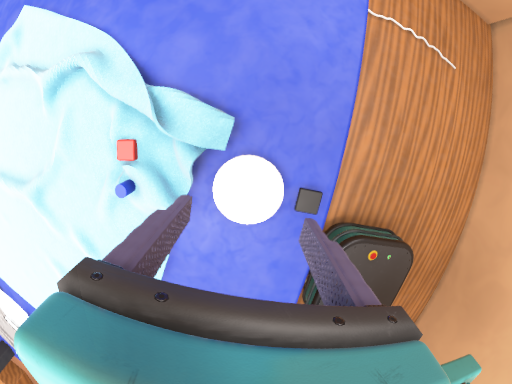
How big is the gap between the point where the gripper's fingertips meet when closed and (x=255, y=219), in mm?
135

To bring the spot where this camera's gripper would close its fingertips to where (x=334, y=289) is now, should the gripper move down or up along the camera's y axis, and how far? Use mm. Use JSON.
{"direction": "down", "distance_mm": 30}

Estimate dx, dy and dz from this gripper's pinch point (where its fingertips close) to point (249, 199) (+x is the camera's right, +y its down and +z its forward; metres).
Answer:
(-0.001, -0.014, 0.126)

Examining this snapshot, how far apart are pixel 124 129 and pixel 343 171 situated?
3.404 ft

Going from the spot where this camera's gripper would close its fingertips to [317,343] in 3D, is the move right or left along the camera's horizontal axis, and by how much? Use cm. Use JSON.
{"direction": "right", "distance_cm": 2.6}

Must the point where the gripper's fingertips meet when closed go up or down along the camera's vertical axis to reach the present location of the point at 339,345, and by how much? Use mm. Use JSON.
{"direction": "down", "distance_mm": 22}

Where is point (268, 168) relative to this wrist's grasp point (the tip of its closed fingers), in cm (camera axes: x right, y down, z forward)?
(2.5, -5.7, 11.5)

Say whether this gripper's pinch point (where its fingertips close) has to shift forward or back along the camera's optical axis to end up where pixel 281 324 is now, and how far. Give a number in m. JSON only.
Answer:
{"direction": "back", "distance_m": 0.143}

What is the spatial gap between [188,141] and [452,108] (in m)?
1.554

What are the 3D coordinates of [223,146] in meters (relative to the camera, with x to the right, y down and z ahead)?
(-0.044, -0.062, 0.313)

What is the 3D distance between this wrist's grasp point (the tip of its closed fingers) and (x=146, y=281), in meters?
0.141

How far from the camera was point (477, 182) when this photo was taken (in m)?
1.152

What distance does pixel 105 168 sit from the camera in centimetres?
32.0

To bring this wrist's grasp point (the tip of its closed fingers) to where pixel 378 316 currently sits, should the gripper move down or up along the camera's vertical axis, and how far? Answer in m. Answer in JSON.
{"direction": "down", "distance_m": 0.022}

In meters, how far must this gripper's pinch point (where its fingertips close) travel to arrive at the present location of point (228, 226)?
0.151

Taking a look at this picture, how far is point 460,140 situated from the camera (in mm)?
1078

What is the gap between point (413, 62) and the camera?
38.10 inches

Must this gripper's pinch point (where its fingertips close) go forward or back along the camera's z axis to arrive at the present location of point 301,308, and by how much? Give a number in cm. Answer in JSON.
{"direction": "back", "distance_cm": 13.4}

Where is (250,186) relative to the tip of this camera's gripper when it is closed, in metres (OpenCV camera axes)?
(0.000, -0.032, 0.121)

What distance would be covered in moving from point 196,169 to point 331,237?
0.898 meters
